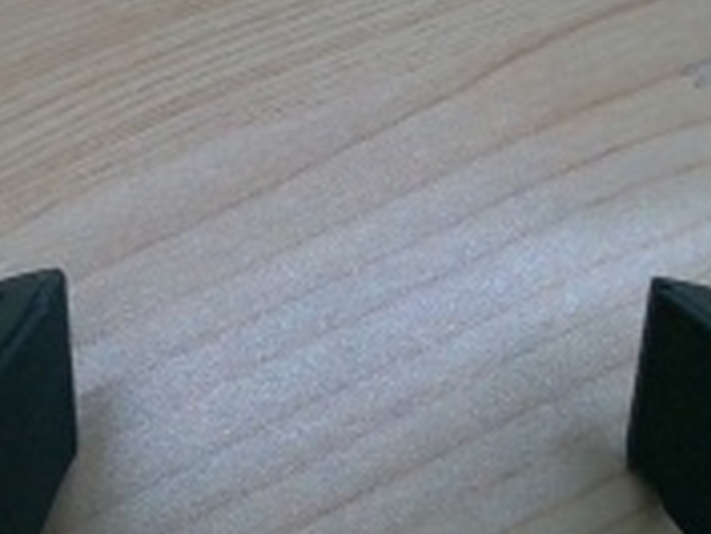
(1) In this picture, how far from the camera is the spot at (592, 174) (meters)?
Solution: Approximately 0.132 m
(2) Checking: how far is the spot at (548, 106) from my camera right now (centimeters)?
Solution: Approximately 13.8 cm
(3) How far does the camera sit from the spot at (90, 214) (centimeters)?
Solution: Approximately 12.0 cm
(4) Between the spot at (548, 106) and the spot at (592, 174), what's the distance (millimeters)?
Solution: Approximately 14 mm
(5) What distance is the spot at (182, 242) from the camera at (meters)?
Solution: Approximately 0.119 m
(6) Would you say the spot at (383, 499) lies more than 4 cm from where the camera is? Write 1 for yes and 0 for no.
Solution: 1
